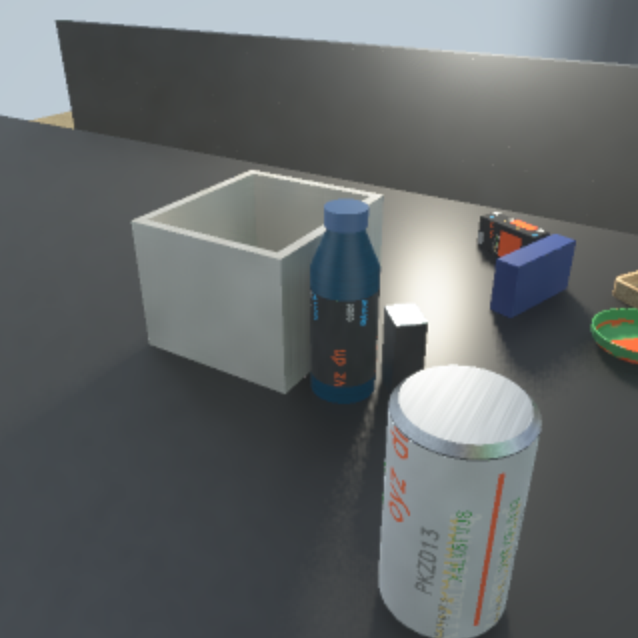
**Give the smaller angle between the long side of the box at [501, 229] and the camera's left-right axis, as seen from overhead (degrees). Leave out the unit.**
56

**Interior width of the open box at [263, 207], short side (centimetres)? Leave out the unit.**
12

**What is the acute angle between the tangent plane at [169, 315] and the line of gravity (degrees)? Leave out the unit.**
0

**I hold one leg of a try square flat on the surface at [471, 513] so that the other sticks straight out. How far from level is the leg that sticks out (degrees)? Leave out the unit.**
0

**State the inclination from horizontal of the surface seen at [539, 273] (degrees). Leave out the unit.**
90

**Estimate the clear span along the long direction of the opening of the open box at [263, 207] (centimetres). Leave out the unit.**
14

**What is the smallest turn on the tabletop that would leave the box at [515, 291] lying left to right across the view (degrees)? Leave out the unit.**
40

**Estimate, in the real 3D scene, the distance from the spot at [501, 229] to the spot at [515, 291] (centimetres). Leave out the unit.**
14

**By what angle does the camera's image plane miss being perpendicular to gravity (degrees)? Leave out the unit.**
61

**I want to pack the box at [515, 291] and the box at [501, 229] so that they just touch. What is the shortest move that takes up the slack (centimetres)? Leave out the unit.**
3

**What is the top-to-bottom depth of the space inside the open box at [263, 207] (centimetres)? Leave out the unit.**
10

